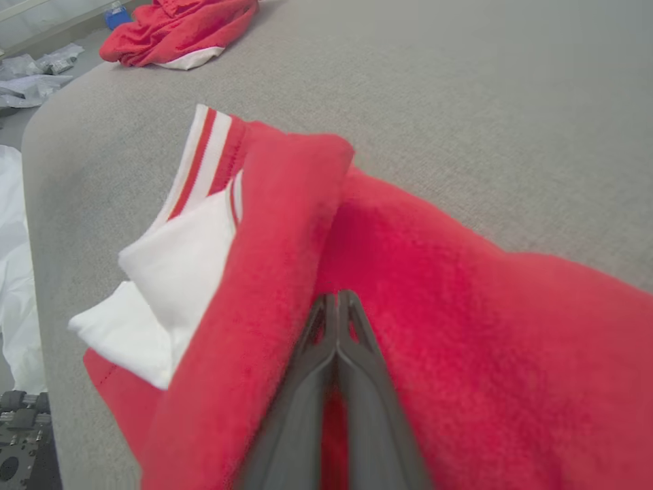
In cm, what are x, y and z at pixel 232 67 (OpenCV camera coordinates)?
(-8.6, -16.3, 30.4)

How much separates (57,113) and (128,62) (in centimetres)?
9.7

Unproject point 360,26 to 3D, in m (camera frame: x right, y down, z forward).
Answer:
(0.032, -0.202, 0.307)

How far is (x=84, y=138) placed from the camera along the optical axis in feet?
0.969

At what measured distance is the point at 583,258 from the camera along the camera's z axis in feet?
0.396

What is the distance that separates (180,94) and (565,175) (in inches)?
11.60

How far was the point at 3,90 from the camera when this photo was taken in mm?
1190

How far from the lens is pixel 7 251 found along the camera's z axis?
0.673m

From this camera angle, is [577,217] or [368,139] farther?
[368,139]

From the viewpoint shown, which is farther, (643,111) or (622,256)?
(643,111)

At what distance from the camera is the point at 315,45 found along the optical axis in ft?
0.988

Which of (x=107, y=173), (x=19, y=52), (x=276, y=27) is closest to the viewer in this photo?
(x=107, y=173)

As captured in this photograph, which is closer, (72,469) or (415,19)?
(72,469)

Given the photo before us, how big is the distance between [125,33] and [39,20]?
6.262 ft

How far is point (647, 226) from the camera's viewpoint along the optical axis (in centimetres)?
12.4

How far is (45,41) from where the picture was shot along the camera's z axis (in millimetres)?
1598

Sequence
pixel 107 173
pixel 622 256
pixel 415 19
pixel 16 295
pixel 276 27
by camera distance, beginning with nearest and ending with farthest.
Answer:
1. pixel 622 256
2. pixel 107 173
3. pixel 415 19
4. pixel 276 27
5. pixel 16 295

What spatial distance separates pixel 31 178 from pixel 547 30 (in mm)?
436

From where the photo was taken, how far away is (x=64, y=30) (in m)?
1.614

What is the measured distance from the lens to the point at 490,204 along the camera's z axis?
0.477ft

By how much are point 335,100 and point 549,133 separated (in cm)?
13.0

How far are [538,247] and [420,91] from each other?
0.138 meters

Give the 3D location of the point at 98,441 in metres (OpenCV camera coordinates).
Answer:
(-0.086, 0.074, 0.124)
